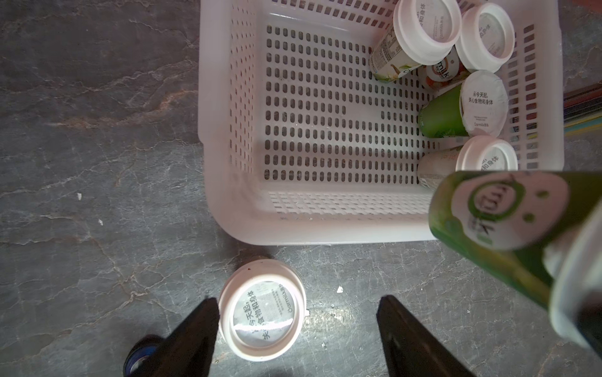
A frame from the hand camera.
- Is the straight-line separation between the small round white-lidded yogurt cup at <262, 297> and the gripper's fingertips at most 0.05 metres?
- no
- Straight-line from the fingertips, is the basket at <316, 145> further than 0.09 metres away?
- yes
